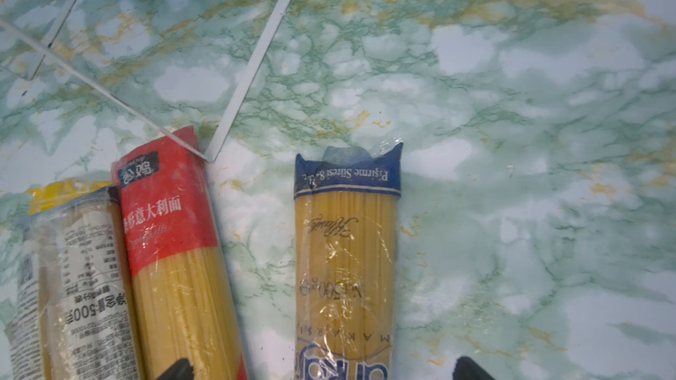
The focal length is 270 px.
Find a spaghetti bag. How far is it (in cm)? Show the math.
Location: (347, 187)
Edges: (296, 302), (393, 305)
Apparent span = √((393 - 296)² + (305 - 302)²) = 97 px
True span ≈ 5.9 cm
Depth = focal length × true span / apparent span = 270 × 5.9 / 97 = 16.4 cm
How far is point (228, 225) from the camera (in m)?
0.22
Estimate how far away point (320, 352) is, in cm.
15.4
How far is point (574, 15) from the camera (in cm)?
19.3
